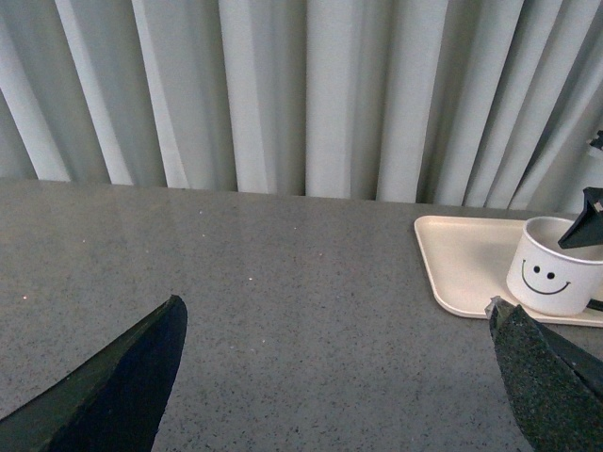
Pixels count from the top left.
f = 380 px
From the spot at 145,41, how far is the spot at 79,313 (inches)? 15.3 in
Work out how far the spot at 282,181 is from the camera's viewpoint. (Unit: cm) 70.6 cm
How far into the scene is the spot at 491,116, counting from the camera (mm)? 574 mm
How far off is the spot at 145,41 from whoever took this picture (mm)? 545 mm
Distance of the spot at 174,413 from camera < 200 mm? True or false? false
